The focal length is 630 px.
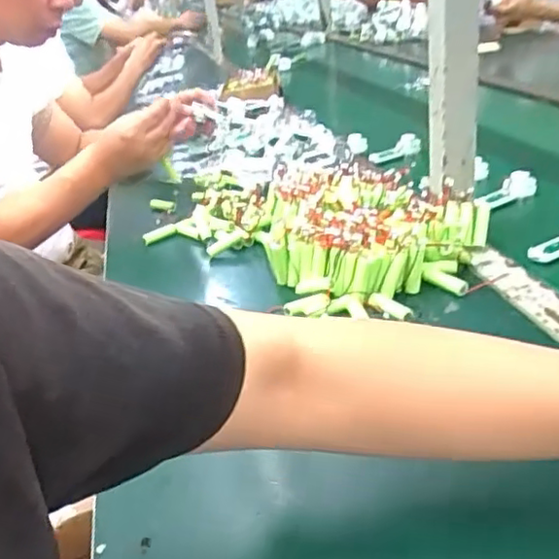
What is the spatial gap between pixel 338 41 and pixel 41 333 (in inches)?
97.36

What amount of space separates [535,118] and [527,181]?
0.480 meters

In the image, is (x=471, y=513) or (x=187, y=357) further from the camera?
(x=471, y=513)

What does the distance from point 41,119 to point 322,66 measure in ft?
3.591

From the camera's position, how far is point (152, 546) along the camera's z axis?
1.322 ft

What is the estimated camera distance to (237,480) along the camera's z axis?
17.70 inches

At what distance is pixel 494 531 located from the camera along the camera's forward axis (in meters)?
0.391

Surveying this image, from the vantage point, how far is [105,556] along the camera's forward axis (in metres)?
0.402

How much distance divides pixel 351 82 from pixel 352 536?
156.0 centimetres

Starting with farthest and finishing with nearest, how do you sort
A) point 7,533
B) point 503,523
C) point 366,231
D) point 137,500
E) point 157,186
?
1. point 157,186
2. point 366,231
3. point 137,500
4. point 503,523
5. point 7,533

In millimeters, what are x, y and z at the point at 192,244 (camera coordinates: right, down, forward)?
(-121, -47, 864)

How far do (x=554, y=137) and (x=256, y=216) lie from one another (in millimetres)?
618

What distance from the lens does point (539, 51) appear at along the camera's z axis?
187.9 cm

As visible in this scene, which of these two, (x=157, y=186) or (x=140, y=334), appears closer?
(x=140, y=334)

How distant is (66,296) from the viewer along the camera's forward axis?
0.861 feet

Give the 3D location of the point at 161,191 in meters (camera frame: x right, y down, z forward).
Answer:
(-0.199, -0.148, 1.059)

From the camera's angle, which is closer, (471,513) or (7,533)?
(7,533)

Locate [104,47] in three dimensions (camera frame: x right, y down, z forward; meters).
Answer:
(-0.697, -0.919, 2.516)

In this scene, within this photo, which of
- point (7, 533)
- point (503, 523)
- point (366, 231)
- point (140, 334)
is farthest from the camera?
point (366, 231)

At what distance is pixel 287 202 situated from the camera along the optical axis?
0.799 m

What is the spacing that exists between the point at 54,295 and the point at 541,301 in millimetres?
499

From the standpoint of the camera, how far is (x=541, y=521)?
0.393 metres

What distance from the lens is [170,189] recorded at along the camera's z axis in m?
1.053
